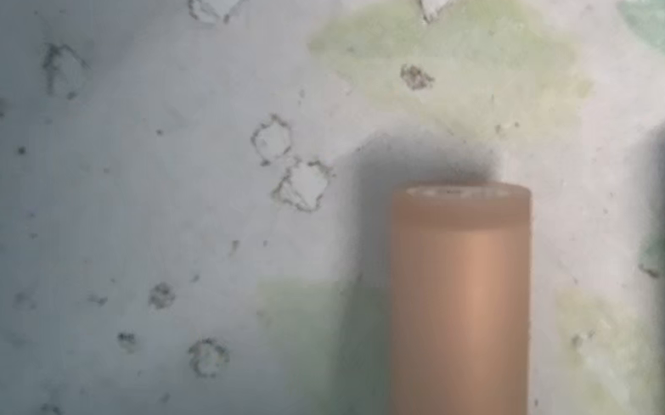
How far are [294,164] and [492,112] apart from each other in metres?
0.032

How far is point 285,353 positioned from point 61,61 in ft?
0.182

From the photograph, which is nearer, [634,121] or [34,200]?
[634,121]

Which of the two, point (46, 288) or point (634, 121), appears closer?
point (634, 121)

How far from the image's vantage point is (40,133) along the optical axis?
101mm

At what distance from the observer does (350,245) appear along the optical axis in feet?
0.310

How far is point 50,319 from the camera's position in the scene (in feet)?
0.346

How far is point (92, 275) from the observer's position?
103mm

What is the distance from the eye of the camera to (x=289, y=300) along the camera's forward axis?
0.098 meters

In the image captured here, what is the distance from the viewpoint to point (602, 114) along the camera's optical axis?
0.084 metres

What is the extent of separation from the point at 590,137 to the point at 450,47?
26 millimetres

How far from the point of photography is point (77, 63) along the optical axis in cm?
9.8

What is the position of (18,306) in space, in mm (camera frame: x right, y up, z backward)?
(-48, -14, -106)

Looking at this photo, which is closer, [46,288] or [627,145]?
[627,145]

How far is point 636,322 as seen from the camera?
8.7 cm

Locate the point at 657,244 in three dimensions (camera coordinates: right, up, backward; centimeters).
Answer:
(5.3, -0.6, -8.5)

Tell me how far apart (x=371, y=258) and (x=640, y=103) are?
49 mm

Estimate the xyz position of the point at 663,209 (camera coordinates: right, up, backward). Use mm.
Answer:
(54, -1, -84)

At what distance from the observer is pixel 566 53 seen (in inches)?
3.27

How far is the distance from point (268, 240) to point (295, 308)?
0.011 meters
